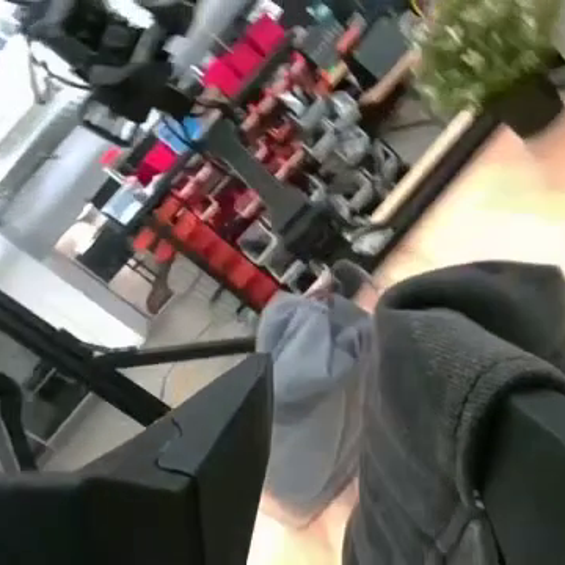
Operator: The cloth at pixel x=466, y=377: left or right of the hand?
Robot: Right, judging by the image.
